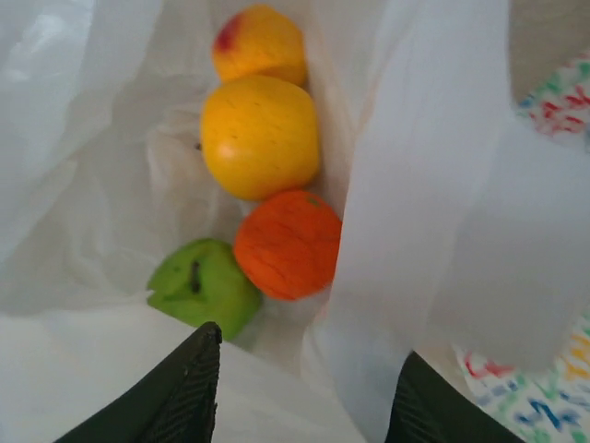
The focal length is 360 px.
depth at pixel (301, 72) - 24.2 cm
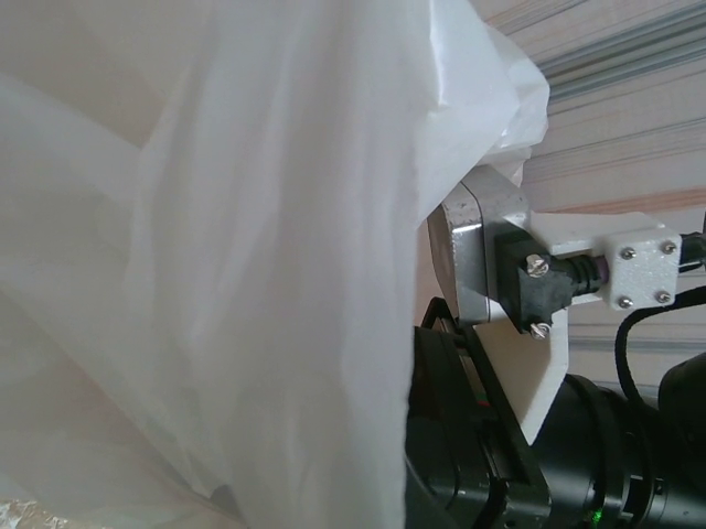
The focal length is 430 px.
depth at pixel (614, 283) - 10.8 cm
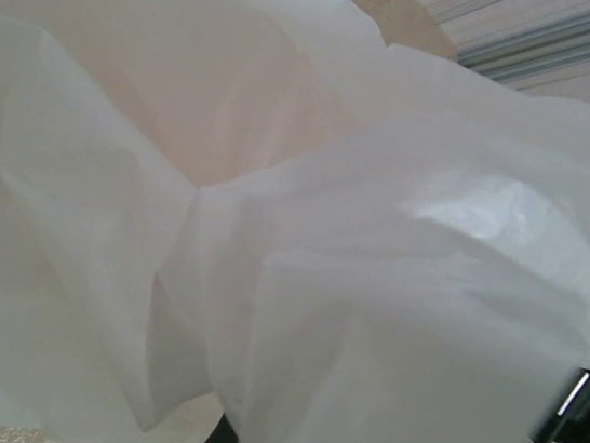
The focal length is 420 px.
depth at pixel (202, 93) - 29.3 cm
